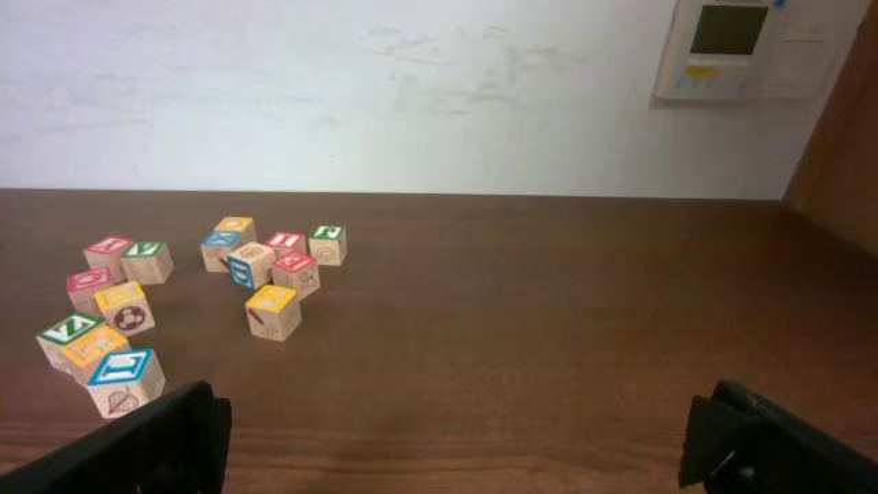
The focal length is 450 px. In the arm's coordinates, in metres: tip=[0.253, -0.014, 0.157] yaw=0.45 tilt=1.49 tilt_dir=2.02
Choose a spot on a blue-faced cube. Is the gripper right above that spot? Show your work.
Blue-faced cube: pixel (126, 383)
Going straight down, the gripper lands: below the picture
Offset right in the picture ≈ -0.192 m
Offset up in the picture ≈ 0.134 m
Picture right, in the arm's axes = (cos(yaw), sin(yaw)) = (cos(0.45), sin(0.45)) = (0.900, 0.435)
Picture up, in the arm's axes = (-sin(yaw), cos(yaw)) = (-0.435, 0.900)
Move = offset right × picture right + offset up × picture up = -0.192 × (0.900, 0.435) + 0.134 × (-0.435, 0.900) = (-0.231, 0.037) m
New position = tip + move = (0.253, -0.014) + (-0.231, 0.037) = (0.022, 0.023) m
Length of the move = √((-0.231)² + 0.037²) = 0.234 m
Lined up (within 0.02 m)? 0.234 ≥ 0.02, so no
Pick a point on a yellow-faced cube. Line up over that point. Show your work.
Yellow-faced cube: pixel (272, 306)
Going straight down, the gripper lands: below the picture
Offset right in the picture ≈ -0.126 m
Offset up in the picture ≈ 0.215 m
Picture right, in the arm's axes = (cos(yaw), sin(yaw)) = (cos(0.45), sin(0.45)) = (0.900, 0.435)
Picture up, in the arm's axes = (-sin(yaw), cos(yaw)) = (-0.435, 0.900)
Move = offset right × picture right + offset up × picture up = -0.126 × (0.900, 0.435) + 0.215 × (-0.435, 0.900) = (-0.207, 0.139) m
New position = tip + move = (0.253, -0.014) + (-0.207, 0.139) = (0.046, 0.125) m
Length of the move = √((-0.207)² + 0.139²) = 0.249 m
Lined up already (within 0.02 m)? 0.249 ≥ 0.02, so no
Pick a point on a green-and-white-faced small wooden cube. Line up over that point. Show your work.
Green-and-white-faced small wooden cube: pixel (327, 240)
Going straight down, the gripper lands: below the picture
Offset right in the picture ≈ -0.106 m
Offset up in the picture ≈ 0.327 m
Picture right, in the arm's axes = (cos(yaw), sin(yaw)) = (cos(0.45), sin(0.45)) = (0.900, 0.435)
Picture up, in the arm's axes = (-sin(yaw), cos(yaw)) = (-0.435, 0.900)
Move = offset right × picture right + offset up × picture up = -0.106 × (0.900, 0.435) + 0.327 × (-0.435, 0.900) = (-0.238, 0.248) m
New position = tip + move = (0.253, -0.014) + (-0.238, 0.248) = (0.015, 0.234) m
Length of the move = √((-0.238)² + 0.248²) = 0.344 m
Lined up already (within 0.02 m)? 0.344 ≥ 0.02, so no
